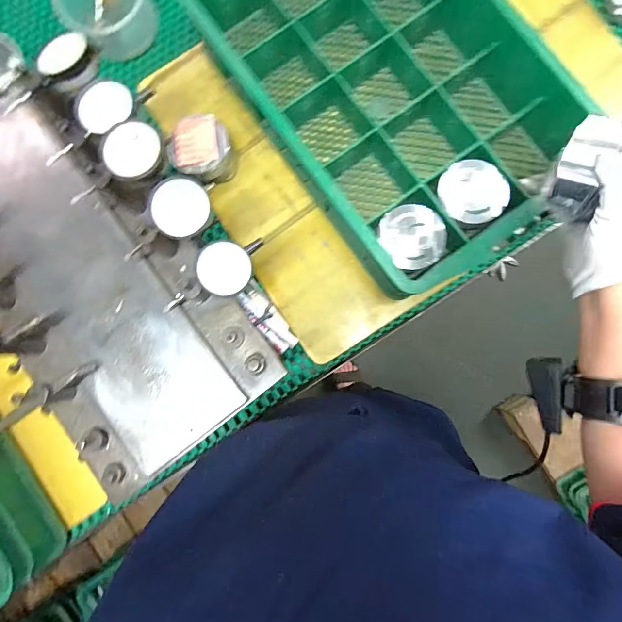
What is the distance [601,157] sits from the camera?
0.987 ft

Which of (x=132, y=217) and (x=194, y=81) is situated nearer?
(x=132, y=217)

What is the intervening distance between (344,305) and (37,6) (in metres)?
0.697

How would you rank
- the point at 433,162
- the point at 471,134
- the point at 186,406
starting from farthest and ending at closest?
the point at 433,162
the point at 471,134
the point at 186,406

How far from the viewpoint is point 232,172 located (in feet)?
1.806

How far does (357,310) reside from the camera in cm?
52.1

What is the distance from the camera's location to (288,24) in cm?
49.5

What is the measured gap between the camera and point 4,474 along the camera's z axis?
0.481 m

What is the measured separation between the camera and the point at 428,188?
0.467 meters

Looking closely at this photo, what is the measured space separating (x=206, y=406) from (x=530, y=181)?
1.341ft

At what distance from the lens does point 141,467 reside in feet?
1.215

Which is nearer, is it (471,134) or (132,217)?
(132,217)

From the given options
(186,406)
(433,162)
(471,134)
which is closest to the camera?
(186,406)

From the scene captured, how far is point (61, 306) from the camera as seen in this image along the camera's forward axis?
385mm

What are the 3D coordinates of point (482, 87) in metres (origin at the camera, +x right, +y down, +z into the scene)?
(0.251, -0.328, 0.540)

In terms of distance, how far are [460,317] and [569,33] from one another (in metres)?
0.955

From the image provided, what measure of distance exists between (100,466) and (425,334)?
1.213 metres

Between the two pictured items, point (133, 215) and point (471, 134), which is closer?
point (133, 215)

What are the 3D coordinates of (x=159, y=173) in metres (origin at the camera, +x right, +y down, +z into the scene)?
(-0.139, -0.126, 0.338)

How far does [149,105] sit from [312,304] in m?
0.388

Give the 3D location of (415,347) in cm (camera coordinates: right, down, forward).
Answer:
(39.4, 13.7, 139.5)

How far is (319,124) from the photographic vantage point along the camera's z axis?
1.785 ft

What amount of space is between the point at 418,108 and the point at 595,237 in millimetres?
309
